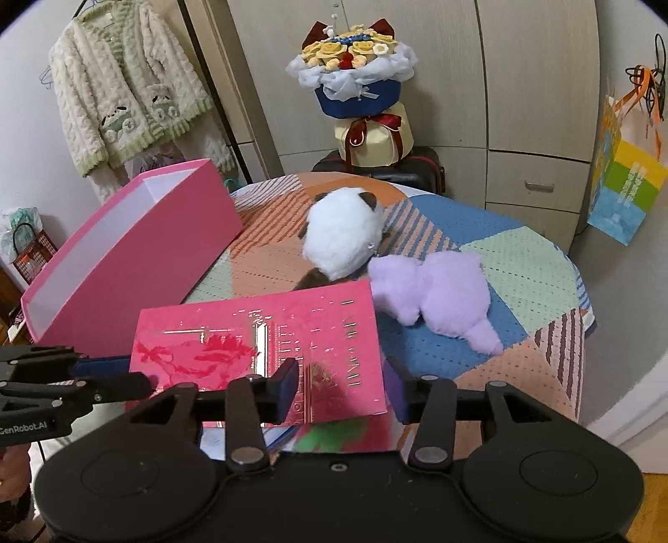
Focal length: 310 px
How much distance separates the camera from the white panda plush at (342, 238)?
10.3 inches
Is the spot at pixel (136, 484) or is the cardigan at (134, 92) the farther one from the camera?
the cardigan at (134, 92)
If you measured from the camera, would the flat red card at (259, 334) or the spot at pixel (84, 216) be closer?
the flat red card at (259, 334)
